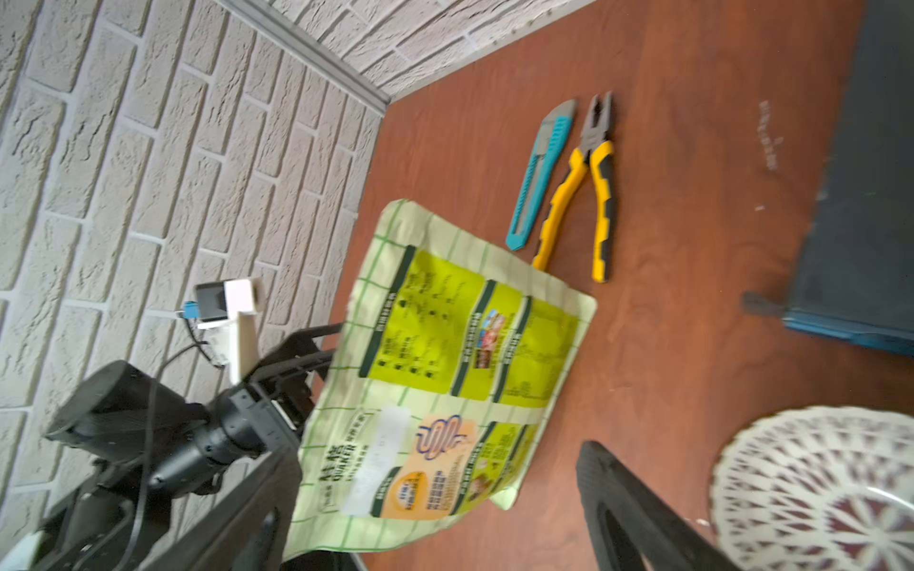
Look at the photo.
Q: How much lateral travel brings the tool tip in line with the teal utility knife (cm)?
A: 12.7 cm to the right, roughly.
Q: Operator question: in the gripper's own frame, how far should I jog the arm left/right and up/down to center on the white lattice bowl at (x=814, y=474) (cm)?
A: The gripper should go 20.6 cm to the right and 8.1 cm down.
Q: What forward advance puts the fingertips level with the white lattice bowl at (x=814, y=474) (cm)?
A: It's 5.3 cm.
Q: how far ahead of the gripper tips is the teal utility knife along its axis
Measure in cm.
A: About 33.3 cm, forward only.
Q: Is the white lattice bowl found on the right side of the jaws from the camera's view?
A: Yes.
